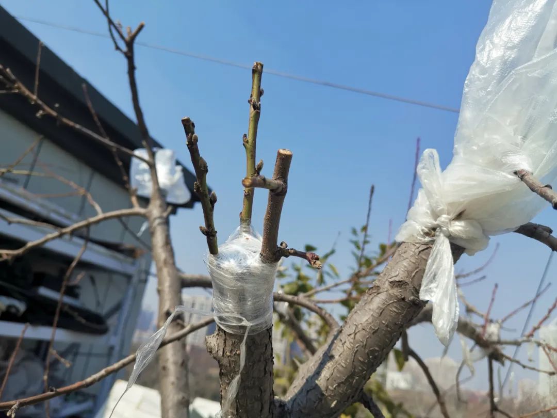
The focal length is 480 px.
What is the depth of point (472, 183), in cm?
45.2
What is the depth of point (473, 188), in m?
0.453
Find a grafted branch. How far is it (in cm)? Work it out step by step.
Location: (276, 208)
Edge pixels: (266, 262), (284, 149)
Apparent size = sqrt((284 - 266)^2 + (262 - 149)^2) = 114 px
Actual size: about 7.7 cm
Distance = focal length * actual size / apparent size = 480 * 7.7 / 114 = 32.4 cm
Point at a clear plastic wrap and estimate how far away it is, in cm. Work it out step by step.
Location: (242, 284)
Edge pixels: (239, 227), (243, 333)
Apparent size = sqrt((243 - 239)^2 + (333 - 227)^2) = 106 px
Actual size: about 7.8 cm
Distance = focal length * actual size / apparent size = 480 * 7.8 / 106 = 35.3 cm
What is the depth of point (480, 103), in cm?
47.7
